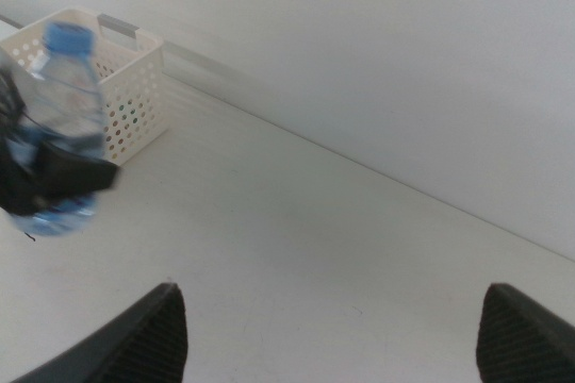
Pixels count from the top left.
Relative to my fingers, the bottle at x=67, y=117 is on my left.
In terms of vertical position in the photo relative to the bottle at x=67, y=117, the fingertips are further down.
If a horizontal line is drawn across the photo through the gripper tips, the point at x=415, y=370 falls below it.
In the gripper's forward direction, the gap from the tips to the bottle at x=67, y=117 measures 23 cm.
